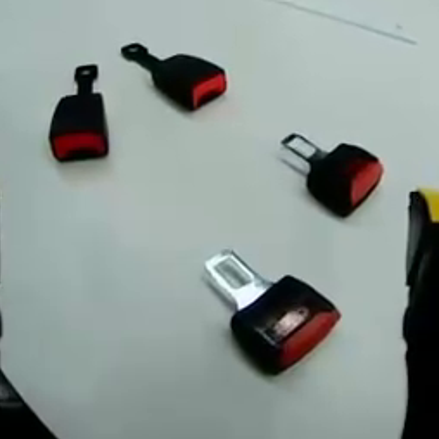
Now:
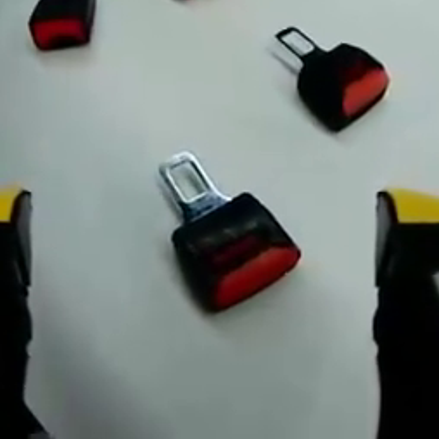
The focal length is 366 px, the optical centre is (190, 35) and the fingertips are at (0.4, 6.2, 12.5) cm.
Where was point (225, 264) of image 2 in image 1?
[281, 334]
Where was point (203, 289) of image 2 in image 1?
[262, 358]
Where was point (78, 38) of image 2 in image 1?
[98, 151]
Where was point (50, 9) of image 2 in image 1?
[67, 123]
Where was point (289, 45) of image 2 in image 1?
[295, 150]
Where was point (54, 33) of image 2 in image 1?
[74, 146]
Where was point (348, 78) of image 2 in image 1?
[351, 173]
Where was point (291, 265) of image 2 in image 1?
[334, 325]
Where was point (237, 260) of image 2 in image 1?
[291, 328]
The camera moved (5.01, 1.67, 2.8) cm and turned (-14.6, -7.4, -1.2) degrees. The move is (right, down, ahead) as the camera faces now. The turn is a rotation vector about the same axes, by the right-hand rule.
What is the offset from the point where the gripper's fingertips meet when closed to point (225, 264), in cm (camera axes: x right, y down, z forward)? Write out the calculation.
Same point in image 1: (281, 334)
Lens distortion: too large to triangulate
Depth by eye: about 13.4 cm
Right of the camera: about 1.5 cm
Down from the camera: about 9.8 cm
From the fingertips = (right, down, depth) - fingertips = (1.5, 9.8, 13.4) - (0.4, 6.2, 12.5) = (1.1, 3.6, 0.9) cm
Would the fingertips close on that exact spot? no
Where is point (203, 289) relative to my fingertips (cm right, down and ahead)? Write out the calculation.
Same point in image 1: (262, 358)
Lens distortion: too large to triangulate
Depth by eye: about 13.8 cm
Right of the camera: about 0.6 cm
Down from the camera: about 11.7 cm
From the fingertips = (right, down, depth) - fingertips = (0.6, 11.7, 13.8) - (0.4, 6.2, 12.5) = (0.2, 5.5, 1.3) cm
Would the fingertips close on that exact spot? no
